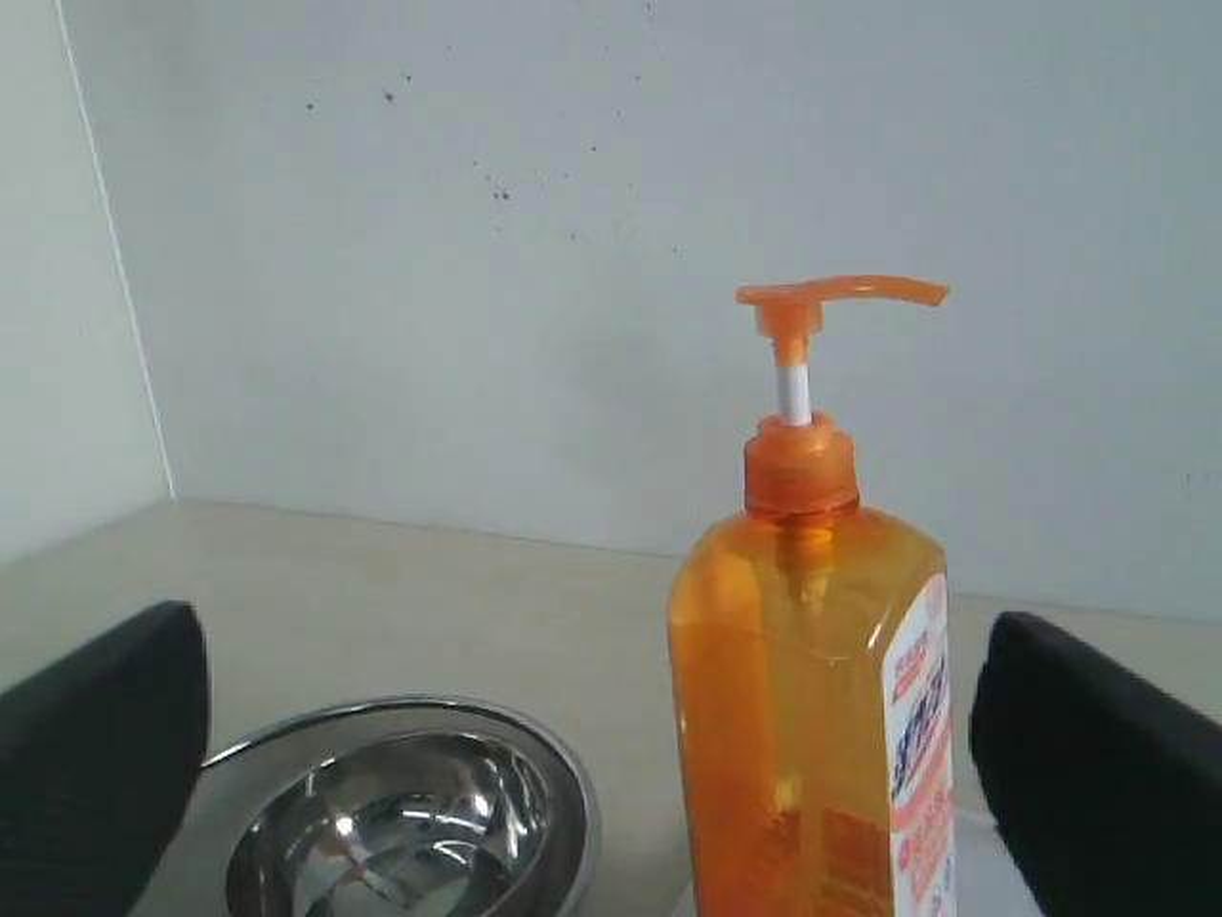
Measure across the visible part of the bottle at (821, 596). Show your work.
Physical span ≈ 8.7 cm
Endpoints: (670, 599), (945, 595)
Span in pixels = √((945 − 670)² + (599 − 595)²) = 275 px
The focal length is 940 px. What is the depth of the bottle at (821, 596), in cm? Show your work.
Depth = focal length × physical span / span in pixels = 940 × 8.7 / 275 = 29.7 cm
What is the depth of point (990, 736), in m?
0.116
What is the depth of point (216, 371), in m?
0.999
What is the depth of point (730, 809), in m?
0.309
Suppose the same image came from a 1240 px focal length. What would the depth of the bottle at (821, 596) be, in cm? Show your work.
Depth = focal length × physical span / span in pixels = 1240 × 8.7 / 275 = 39.2 cm
